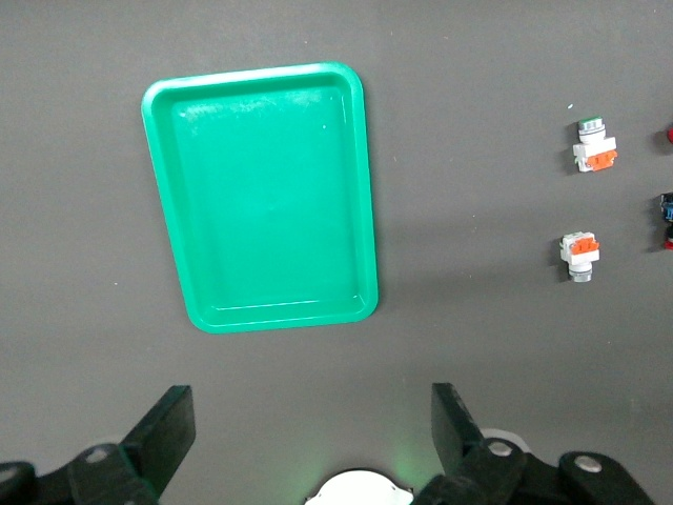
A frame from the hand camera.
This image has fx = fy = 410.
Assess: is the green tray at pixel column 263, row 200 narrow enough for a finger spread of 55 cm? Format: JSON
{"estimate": true}
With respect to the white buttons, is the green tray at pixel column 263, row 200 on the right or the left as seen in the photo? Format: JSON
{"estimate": "left"}
